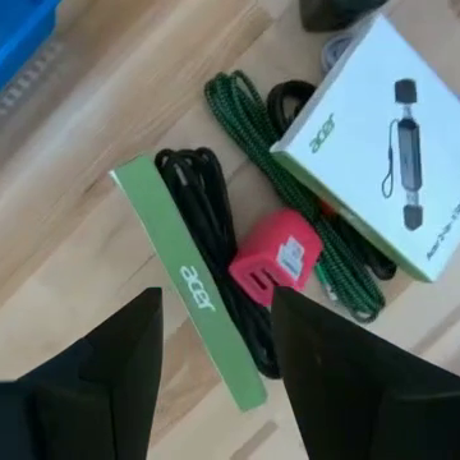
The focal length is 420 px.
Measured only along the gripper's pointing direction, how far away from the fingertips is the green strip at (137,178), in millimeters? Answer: 61 mm
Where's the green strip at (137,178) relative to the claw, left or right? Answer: left
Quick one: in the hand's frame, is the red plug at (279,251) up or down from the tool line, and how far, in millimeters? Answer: down: 24 mm
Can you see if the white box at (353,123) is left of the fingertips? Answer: no
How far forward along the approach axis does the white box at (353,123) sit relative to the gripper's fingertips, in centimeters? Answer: 11.1 cm
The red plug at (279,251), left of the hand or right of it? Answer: right
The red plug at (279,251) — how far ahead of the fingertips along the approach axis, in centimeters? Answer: 9.8 cm
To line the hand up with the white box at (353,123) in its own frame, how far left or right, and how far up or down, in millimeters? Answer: right: 72 mm, then up: 37 mm
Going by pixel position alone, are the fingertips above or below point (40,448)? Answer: above
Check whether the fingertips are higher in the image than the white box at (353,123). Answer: no
